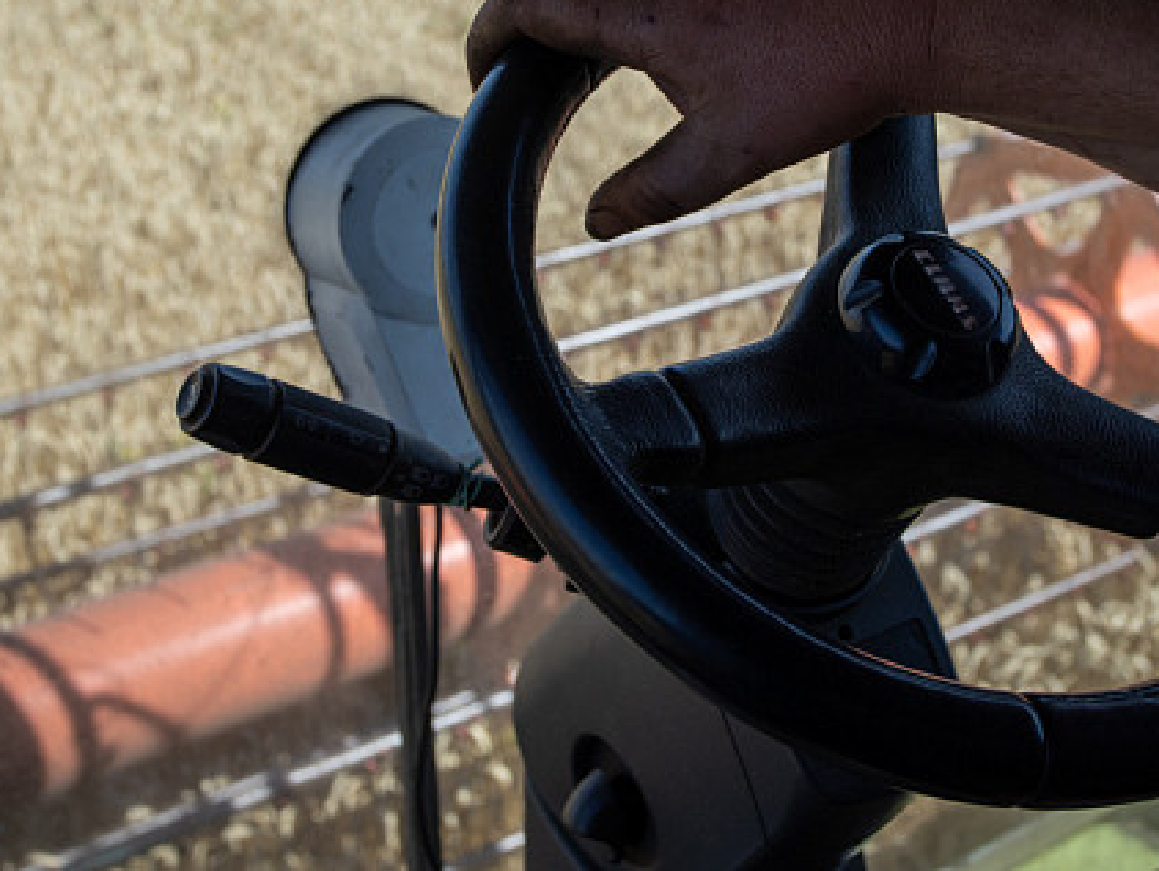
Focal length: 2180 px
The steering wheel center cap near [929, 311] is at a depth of 836 mm.
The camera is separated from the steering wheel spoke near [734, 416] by 813 mm.
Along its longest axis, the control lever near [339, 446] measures 161 mm.
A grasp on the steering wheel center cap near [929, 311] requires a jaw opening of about 71 mm.
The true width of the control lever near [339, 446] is 33 mm.
